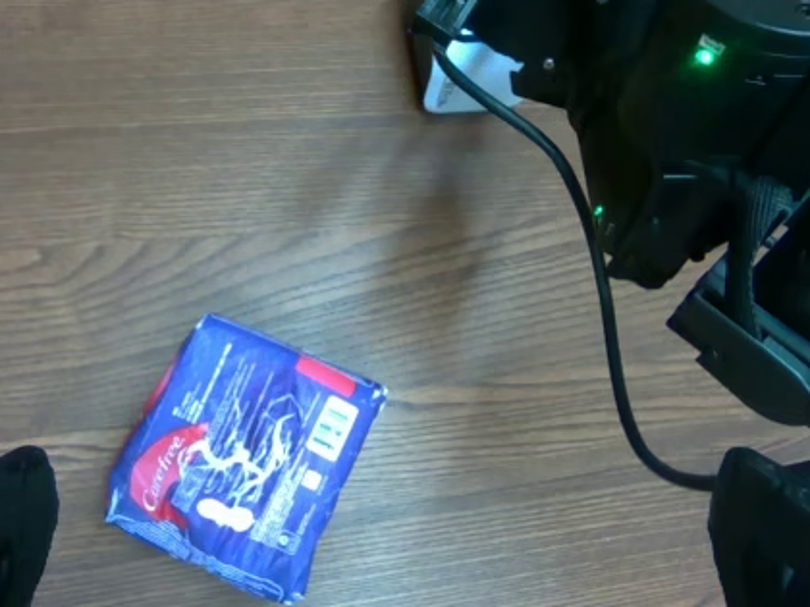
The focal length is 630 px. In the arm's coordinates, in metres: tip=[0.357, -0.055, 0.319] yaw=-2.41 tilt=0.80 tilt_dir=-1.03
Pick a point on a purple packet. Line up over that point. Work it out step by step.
Purple packet: pixel (236, 465)
Going straight down, the gripper lands at: (278, 476)
Error right in the picture ≈ -0.023 m
Error up in the picture ≈ 0.006 m
Picture right, in the arm's axes = (cos(yaw), sin(yaw)) = (cos(-2.41), sin(-2.41)) = (-0.744, -0.668)
Picture up, in the arm's axes = (-sin(yaw), cos(yaw)) = (0.668, -0.744)
Move = error right * picture right + error up * picture up = -0.023 * (-0.744, -0.668) + 0.006 * (0.668, -0.744) = (0.021, 0.011) m
New position = tip + move = (0.357, -0.055) + (0.021, 0.011) = (0.378, -0.044) m
Distance to move = sqrt(0.021^2 + 0.011^2) = 0.024 m
Lined up to begin with (within 0.02 m)? 0.024 >= 0.02, so no
